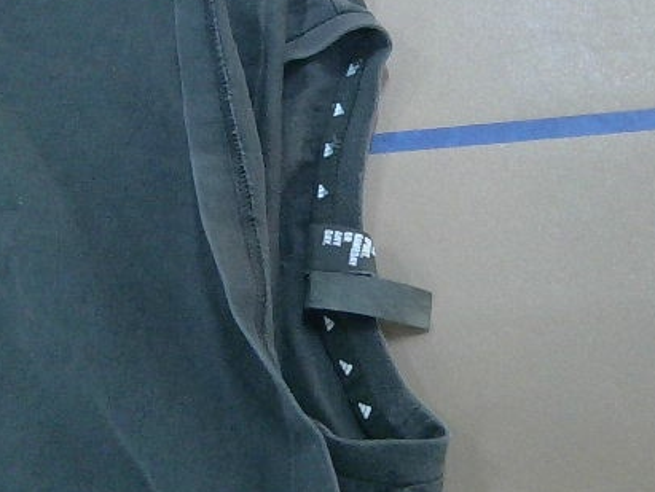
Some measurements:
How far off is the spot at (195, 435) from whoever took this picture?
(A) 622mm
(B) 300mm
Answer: B
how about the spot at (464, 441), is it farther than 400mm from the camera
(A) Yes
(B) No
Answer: B
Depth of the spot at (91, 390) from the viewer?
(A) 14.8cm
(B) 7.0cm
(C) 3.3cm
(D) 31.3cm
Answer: D
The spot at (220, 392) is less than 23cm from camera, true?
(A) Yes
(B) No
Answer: B
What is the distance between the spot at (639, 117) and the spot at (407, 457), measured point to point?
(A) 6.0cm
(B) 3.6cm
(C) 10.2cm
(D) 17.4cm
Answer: D
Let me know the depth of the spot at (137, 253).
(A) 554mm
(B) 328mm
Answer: B
